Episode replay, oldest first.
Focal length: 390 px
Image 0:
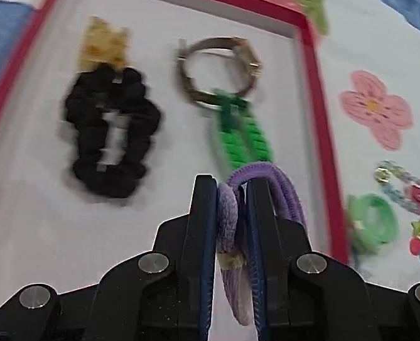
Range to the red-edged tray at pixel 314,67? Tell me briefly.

289mm from the camera.

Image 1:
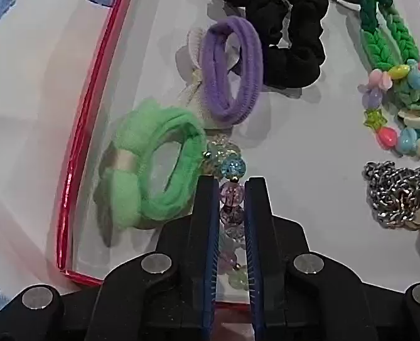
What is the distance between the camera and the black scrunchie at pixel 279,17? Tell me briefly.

169mm, roughly.

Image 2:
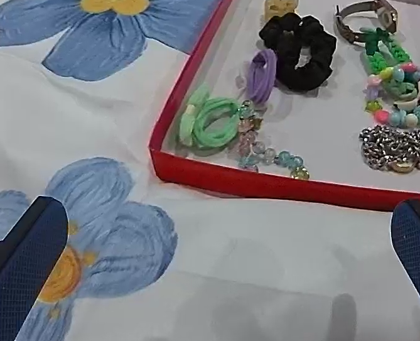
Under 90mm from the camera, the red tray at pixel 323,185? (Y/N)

N.

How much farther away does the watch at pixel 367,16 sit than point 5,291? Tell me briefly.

Estimated 265mm.

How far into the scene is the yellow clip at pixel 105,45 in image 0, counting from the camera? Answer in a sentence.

It's about 237mm away.

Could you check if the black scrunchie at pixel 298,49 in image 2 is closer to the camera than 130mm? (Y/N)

N.

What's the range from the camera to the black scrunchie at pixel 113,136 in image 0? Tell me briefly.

Depth: 224mm.

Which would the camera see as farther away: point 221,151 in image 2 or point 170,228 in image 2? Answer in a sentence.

The farther one is point 221,151 in image 2.

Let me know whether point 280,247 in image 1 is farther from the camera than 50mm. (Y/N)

Y.

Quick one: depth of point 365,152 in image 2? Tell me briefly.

239mm, roughly.

